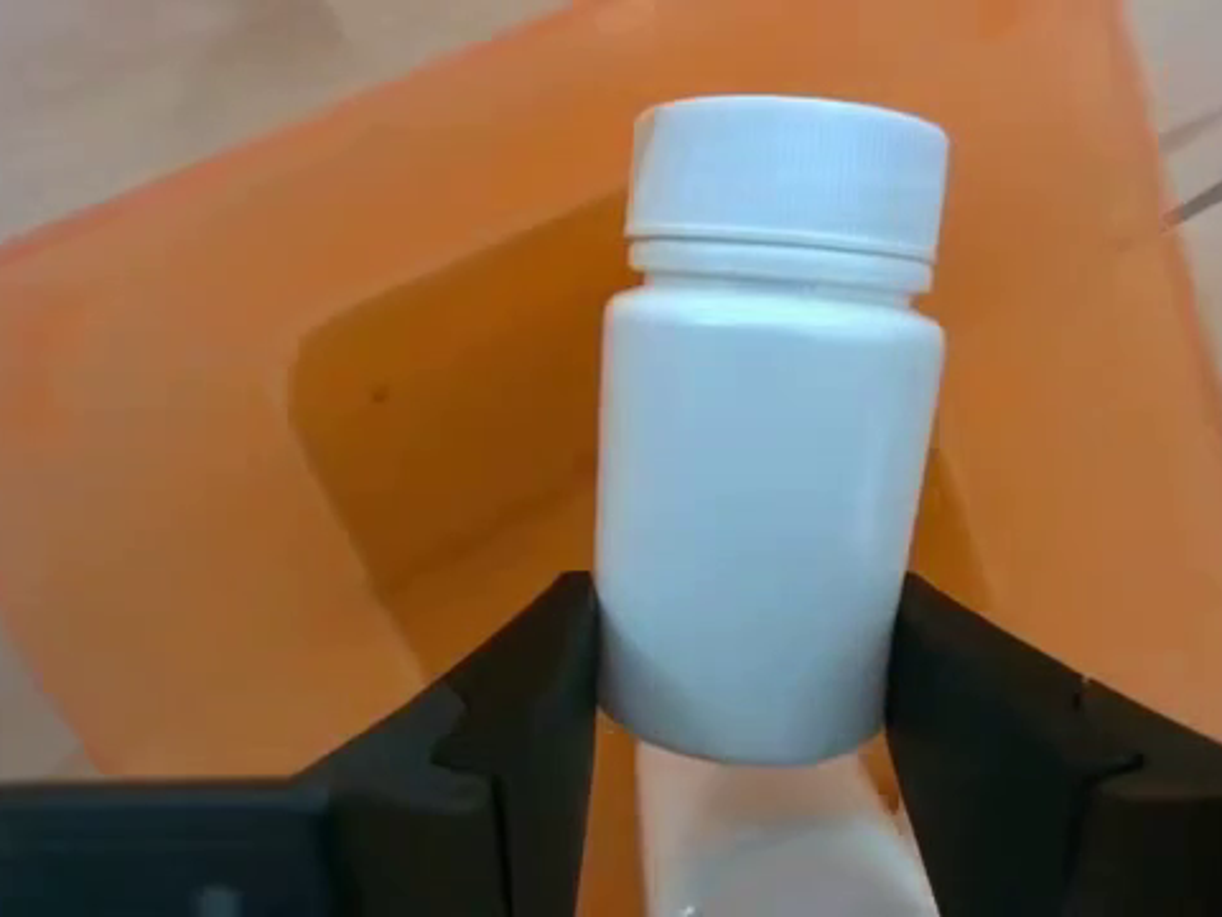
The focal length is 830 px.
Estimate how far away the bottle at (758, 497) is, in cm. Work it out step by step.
Physical size ≈ 7.2 cm
Endpoints: (732, 760), (798, 101)
Apparent size = √((798 − 732)² + (760 − 101)²) = 662 px
Distance = focal length × physical size / apparent size = 830 × 7.2 / 662 = 9.0 cm
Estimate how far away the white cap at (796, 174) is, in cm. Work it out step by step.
Physical size ≈ 3.4 cm
Endpoints: (635, 160), (942, 187)
Apparent size = √((942 − 635)² + (187 − 160)²) = 308 px
Distance = focal length × physical size / apparent size = 830 × 3.4 / 308 = 9.2 cm
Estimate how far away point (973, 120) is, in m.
0.153
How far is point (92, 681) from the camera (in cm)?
15.8
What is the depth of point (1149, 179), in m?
0.157
